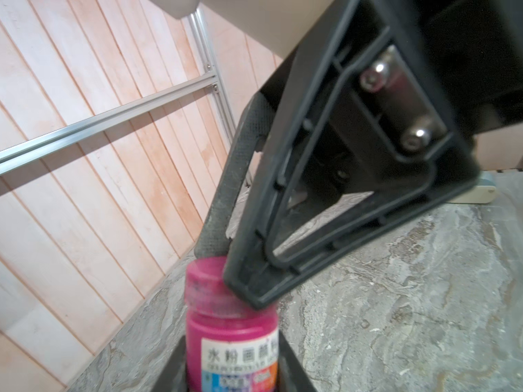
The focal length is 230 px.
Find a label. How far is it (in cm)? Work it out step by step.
Position in the image: (239, 352)
Opposite edges: (201, 365), (276, 363)
Apparent size = sqrt((276 - 201)^2 + (365 - 363)^2) = 75 px
Actual size: about 2.4 cm
Distance from the camera = focal length * actual size / apparent size = 230 * 2.4 / 75 = 7.4 cm
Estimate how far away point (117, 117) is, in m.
0.502
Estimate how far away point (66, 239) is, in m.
0.457
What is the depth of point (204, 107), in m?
0.734
